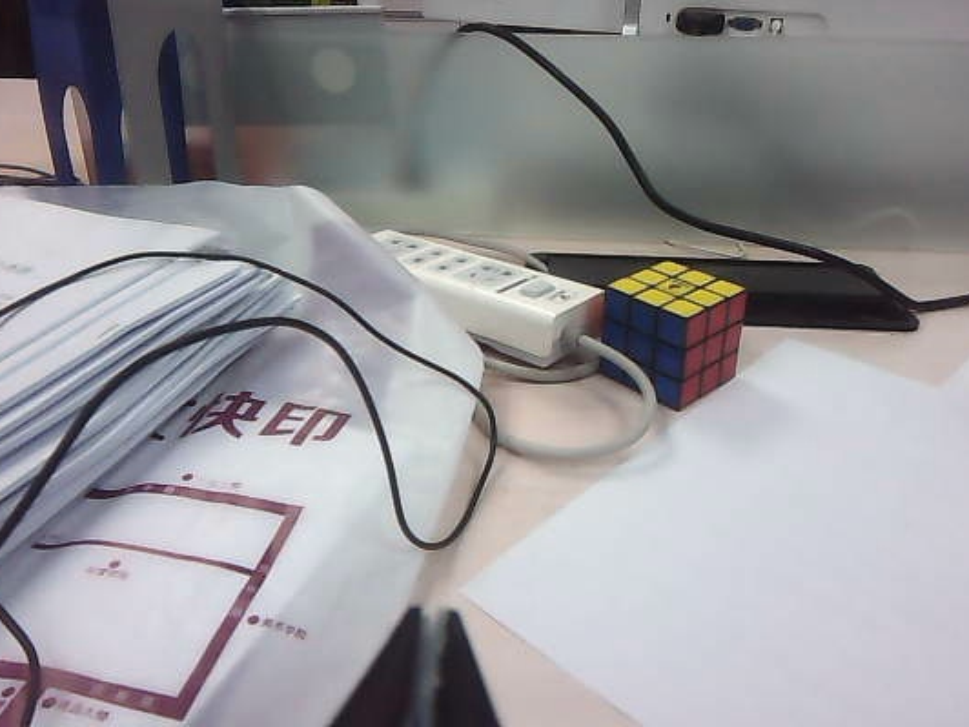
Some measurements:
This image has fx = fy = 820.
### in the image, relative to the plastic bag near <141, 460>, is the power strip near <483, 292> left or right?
right

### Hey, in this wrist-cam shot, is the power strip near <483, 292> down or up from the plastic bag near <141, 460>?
up

